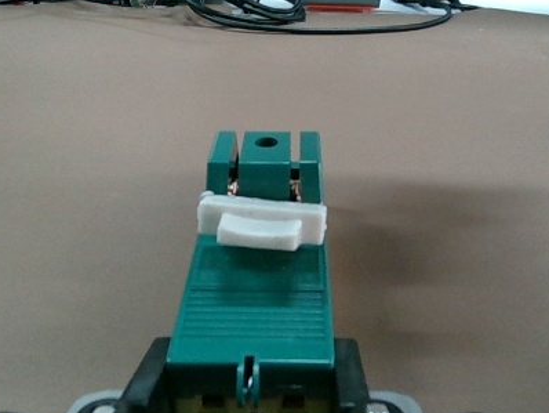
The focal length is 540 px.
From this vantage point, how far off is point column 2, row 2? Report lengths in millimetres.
approximately 626 mm

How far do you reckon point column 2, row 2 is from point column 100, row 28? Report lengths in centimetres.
approximately 18.4 cm

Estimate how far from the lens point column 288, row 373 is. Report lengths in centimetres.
approximately 13.5 cm

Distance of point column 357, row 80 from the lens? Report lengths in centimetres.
approximately 39.7 cm

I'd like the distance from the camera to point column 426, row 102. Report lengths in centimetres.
approximately 35.8 cm

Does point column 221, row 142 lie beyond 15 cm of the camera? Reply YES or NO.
YES

